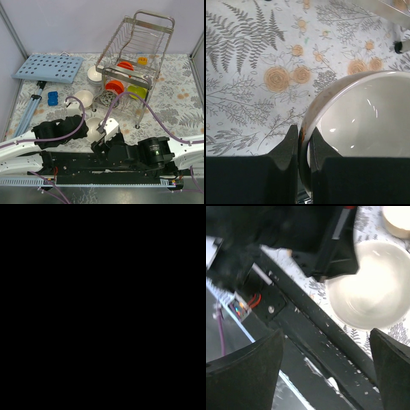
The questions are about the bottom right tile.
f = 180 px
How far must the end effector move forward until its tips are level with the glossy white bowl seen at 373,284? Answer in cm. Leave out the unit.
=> 12.3
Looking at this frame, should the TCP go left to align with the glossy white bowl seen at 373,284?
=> No.
